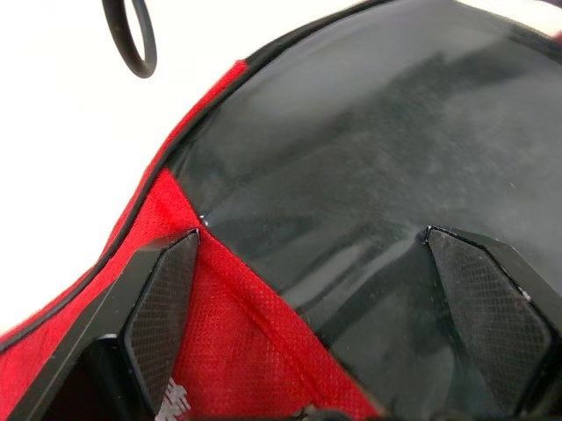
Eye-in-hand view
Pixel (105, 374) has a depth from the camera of 2.4in.
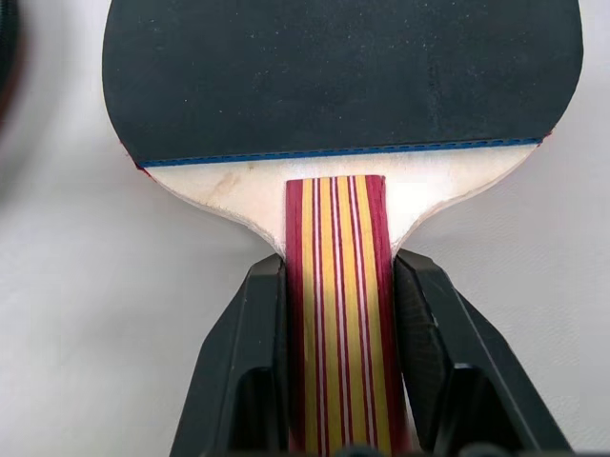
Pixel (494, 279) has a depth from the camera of 4.1in.
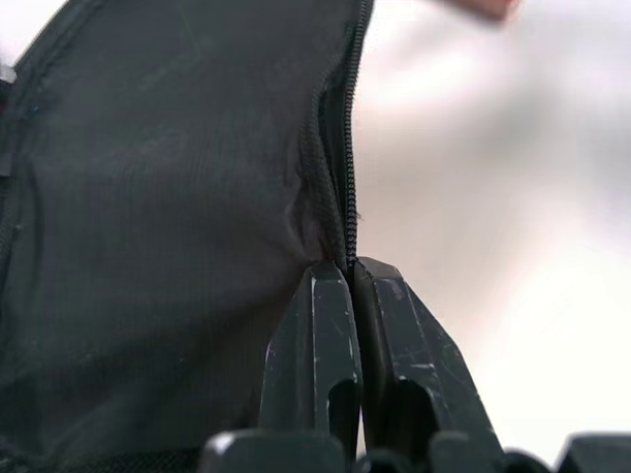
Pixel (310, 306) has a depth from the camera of 2.8in.
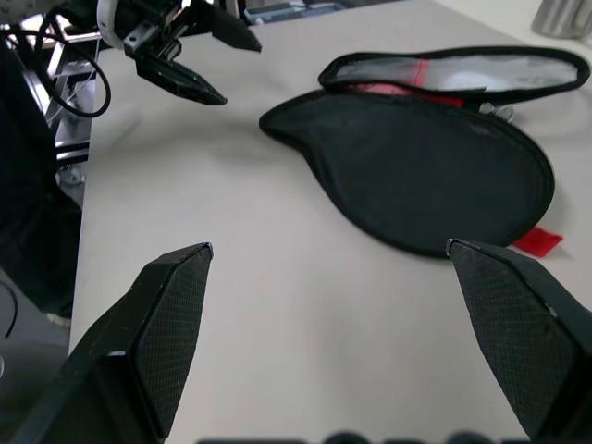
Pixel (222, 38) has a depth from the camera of 13.6in.
